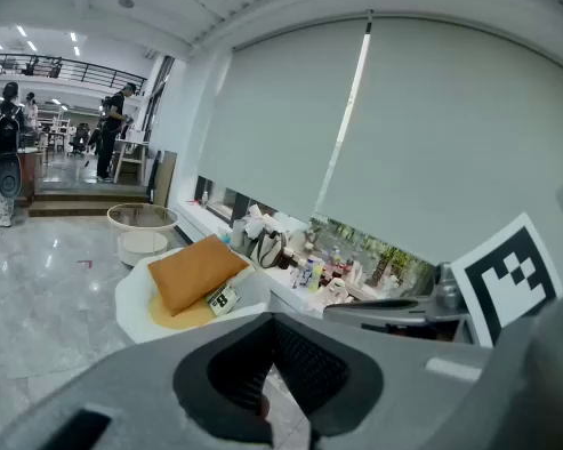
Measured from the camera, the farther of the spot at (209, 91) and the spot at (283, 239) is the spot at (209, 91).
As the crow flies, the spot at (329, 200) to the spot at (283, 239) is 43 centimeters.
Along the camera's viewing axis, the spot at (179, 117) is 206 centimeters out.
Along the camera's viewing axis, the spot at (235, 267) is 105 centimeters out.
Between the spot at (179, 117) and the spot at (264, 272), the distance is 250 centimeters.
